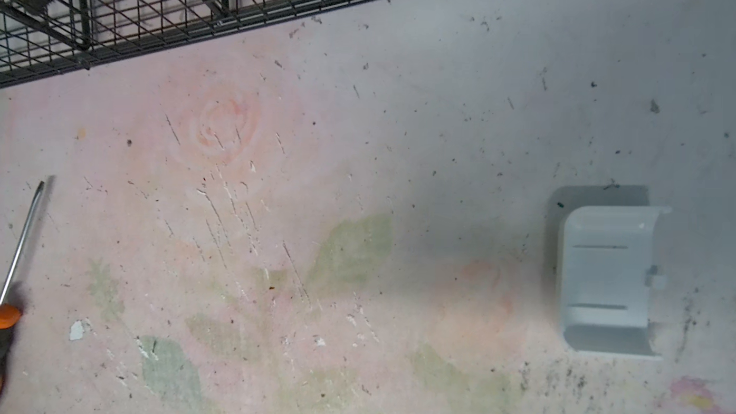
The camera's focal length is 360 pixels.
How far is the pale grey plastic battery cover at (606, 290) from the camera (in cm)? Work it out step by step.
True span ≈ 5.6 cm
Opposite edges: (601, 352), (615, 206)
Span in pixels = √((615 − 601)² + (352 − 206)²) = 147 px
Depth = focal length × true span / span in pixels = 360 × 5.6 / 147 = 13.7 cm
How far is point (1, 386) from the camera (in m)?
0.221
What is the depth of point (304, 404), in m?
0.180
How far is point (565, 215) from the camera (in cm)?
15.1
